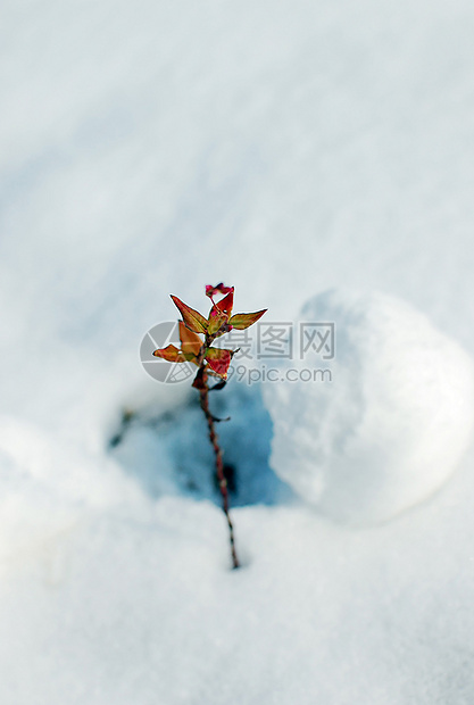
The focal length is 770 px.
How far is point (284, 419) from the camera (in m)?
0.361
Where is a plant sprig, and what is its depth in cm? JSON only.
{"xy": [210, 364], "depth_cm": 28.1}
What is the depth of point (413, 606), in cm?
34.0
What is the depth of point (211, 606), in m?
0.348
